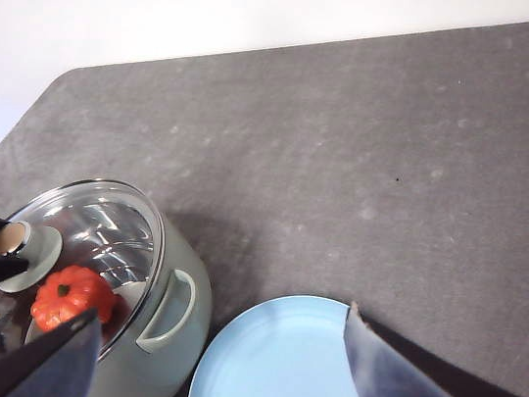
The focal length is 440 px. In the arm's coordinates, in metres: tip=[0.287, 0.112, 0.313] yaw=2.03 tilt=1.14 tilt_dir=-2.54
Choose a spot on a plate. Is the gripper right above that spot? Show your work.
Plate: at (284, 383)
Where the gripper would land: below the image
Error right in the image: about -0.029 m
Error up in the image: about 0.107 m
Image right, in the arm's axes = (cos(yaw), sin(yaw)) = (cos(2.03), sin(2.03)) = (-0.443, 0.896)
Image up, in the arm's axes = (-sin(yaw), cos(yaw)) = (-0.896, -0.443)
Move = error right * image right + error up * image up = -0.029 * (-0.443, 0.896) + 0.107 * (-0.896, -0.443) = (-0.083, -0.073) m
Goal = tip + move = (0.287, 0.112) + (-0.083, -0.073) = (0.204, 0.039) m
Length of the move = sqrt((-0.083)^2 + (-0.073)^2) = 0.111 m
Lined up (within 0.02 m)? 0.111 >= 0.02, so no
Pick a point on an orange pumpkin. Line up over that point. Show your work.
Orange pumpkin: at (73, 297)
Where the gripper would land: below the image
Error right in the image: about -0.211 m
Error up in the image: about 0.177 m
Image right, in the arm's axes = (cos(yaw), sin(yaw)) = (cos(2.03), sin(2.03)) = (-0.443, 0.896)
Image up, in the arm's axes = (-sin(yaw), cos(yaw)) = (-0.896, -0.443)
Move = error right * image right + error up * image up = -0.211 * (-0.443, 0.896) + 0.177 * (-0.896, -0.443) = (-0.065, -0.267) m
Goal = tip + move = (0.287, 0.112) + (-0.065, -0.267) = (0.222, -0.155) m
Length of the move = sqrt((-0.065)^2 + (-0.267)^2) = 0.275 m
Lined up before moving (within 0.02 m)? 0.275 >= 0.02, so no
